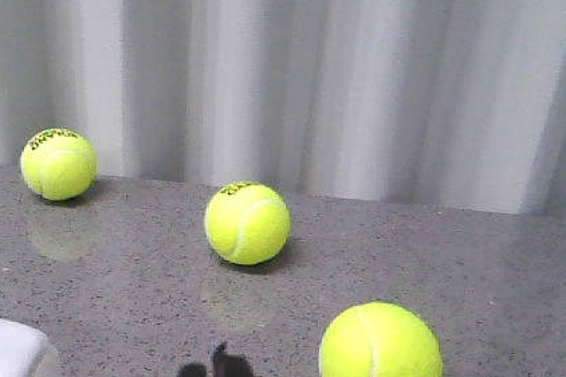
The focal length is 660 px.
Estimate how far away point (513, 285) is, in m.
0.523
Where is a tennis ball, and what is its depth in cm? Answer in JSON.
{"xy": [381, 361], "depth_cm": 34.9}
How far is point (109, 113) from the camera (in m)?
0.659
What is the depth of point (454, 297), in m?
0.504
